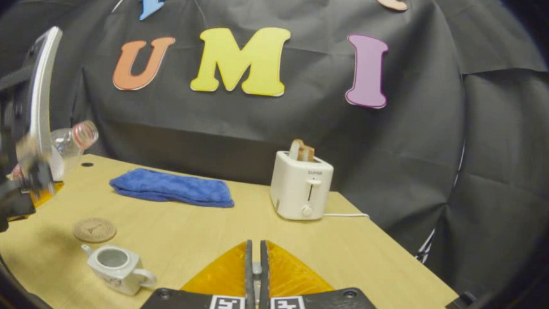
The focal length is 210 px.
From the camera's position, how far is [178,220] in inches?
14.94

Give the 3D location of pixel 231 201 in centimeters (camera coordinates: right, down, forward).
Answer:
(-10.7, 13.5, 51.2)

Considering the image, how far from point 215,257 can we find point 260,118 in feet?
1.577

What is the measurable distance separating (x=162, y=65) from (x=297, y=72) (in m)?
0.505

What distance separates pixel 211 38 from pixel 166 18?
0.318 m

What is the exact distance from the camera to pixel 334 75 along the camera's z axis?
1.922ft

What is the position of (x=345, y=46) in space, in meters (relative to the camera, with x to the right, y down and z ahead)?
(0.237, -0.394, 0.567)

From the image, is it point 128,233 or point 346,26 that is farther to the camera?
point 346,26

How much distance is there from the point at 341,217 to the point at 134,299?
500 millimetres

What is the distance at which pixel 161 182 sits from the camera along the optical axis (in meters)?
0.529

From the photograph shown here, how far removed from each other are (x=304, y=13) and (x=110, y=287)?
0.911 meters

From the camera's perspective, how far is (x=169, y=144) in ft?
2.273

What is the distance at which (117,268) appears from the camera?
0.138 m

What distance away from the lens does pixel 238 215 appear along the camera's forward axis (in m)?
0.456

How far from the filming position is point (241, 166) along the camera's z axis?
695 mm

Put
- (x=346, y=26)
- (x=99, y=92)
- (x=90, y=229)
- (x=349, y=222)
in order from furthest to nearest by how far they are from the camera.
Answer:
(x=99, y=92), (x=346, y=26), (x=349, y=222), (x=90, y=229)

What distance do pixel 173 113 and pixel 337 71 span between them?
1.880ft

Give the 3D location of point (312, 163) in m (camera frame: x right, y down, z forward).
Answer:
(0.086, 0.022, 0.458)

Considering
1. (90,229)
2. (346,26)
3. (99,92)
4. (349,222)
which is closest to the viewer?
(90,229)

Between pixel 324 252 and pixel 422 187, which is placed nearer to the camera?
pixel 324 252

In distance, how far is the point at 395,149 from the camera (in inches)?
22.92

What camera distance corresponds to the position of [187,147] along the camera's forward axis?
27.15 inches

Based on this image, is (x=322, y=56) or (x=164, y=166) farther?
(x=164, y=166)
